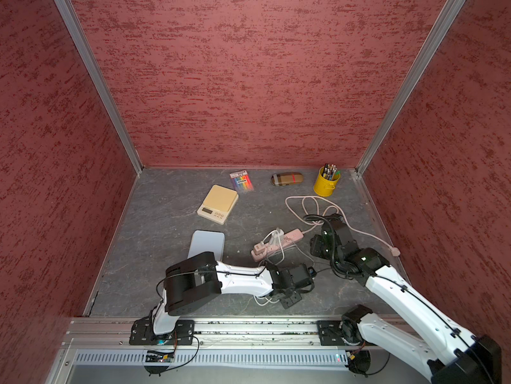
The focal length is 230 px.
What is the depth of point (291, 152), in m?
1.182
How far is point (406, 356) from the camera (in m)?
0.516
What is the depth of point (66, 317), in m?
0.753
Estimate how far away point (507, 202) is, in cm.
58.4
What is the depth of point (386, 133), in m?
1.060
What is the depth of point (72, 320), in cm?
78.2
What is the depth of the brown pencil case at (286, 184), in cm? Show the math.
Endpoints: (275, 185), (298, 184)
Real size ≈ 11.9 cm
Size in pixels = √((298 - 275)² + (185 - 184)²) = 23 px
Depth = focal length × real size / size in pixels = 230 × 11.9 / 23 = 119.0 cm
